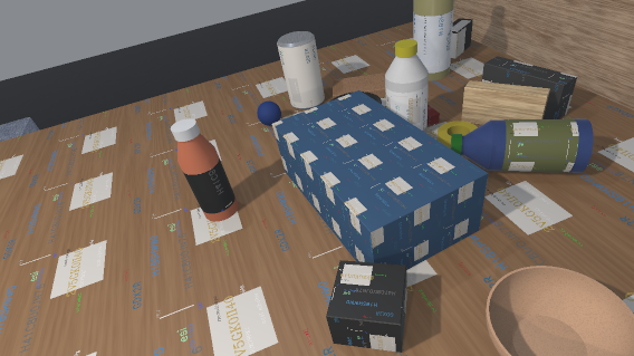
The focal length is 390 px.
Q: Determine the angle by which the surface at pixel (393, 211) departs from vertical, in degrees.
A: 90 deg
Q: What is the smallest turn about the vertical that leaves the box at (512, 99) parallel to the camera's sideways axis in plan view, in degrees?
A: 33 deg
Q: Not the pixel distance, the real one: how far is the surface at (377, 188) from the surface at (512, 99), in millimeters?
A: 297 mm
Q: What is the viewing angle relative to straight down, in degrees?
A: 53 deg
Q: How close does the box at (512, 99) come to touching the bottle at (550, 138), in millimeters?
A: 48 mm
